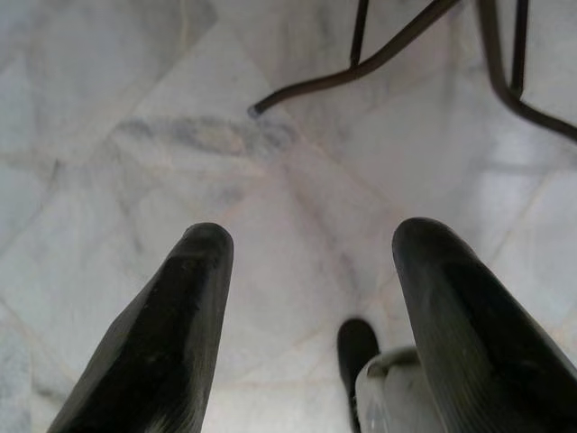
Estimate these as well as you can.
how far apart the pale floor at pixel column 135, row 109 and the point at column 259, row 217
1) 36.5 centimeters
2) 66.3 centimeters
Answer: 1
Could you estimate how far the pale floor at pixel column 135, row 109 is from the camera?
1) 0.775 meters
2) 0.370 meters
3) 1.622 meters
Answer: 1
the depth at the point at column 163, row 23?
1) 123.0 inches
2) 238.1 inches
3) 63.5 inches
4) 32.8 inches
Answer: 4
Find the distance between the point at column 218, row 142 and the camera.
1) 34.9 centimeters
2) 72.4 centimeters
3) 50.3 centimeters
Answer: 2
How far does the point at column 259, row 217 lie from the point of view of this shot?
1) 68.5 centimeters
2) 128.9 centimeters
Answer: 1
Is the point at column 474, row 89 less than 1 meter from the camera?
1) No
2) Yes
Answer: 2
